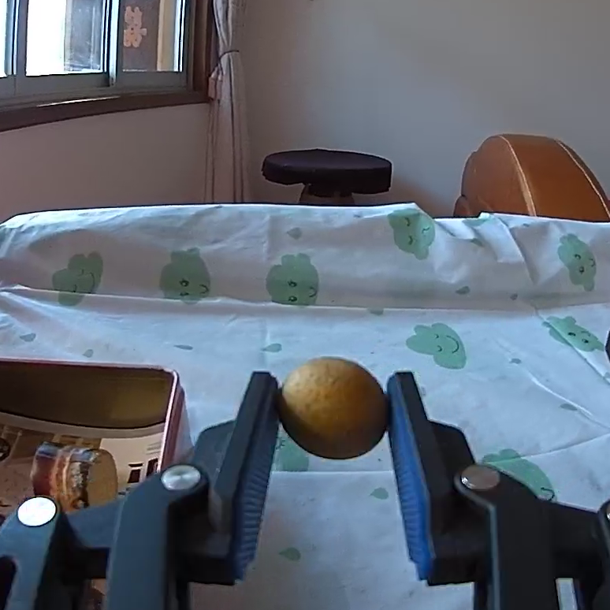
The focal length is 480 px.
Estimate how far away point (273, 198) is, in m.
2.49
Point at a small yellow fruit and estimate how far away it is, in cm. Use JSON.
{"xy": [334, 410], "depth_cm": 10.7}
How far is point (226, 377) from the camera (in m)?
0.29
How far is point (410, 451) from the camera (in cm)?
9.0
